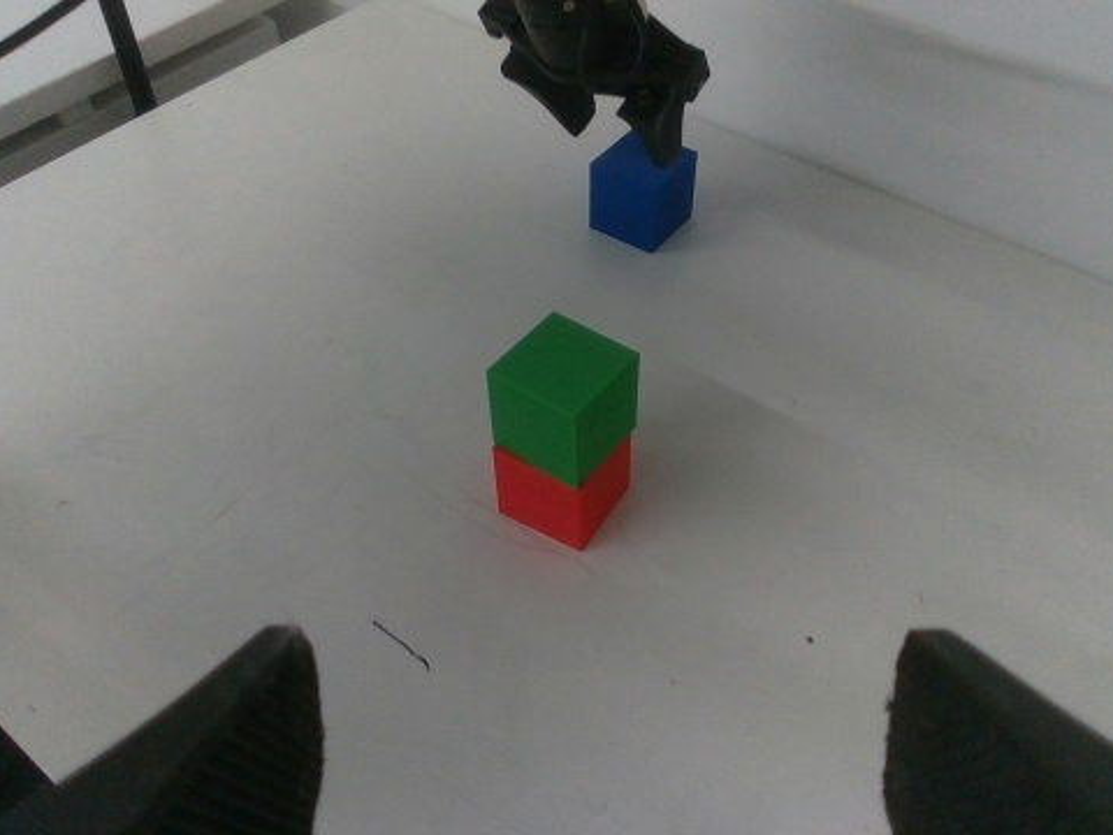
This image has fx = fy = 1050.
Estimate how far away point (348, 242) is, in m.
0.688
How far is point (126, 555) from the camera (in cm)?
52.1
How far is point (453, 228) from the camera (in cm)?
69.9
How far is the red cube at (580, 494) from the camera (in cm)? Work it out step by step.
Real span ≈ 6.7 cm
Edges: (496, 502), (628, 490)
Span in pixels = √((628 − 496)² + (502 − 490)²) = 133 px
Depth = focal length × real span / span in pixels = 1050 × 6.7 / 133 = 52.9 cm
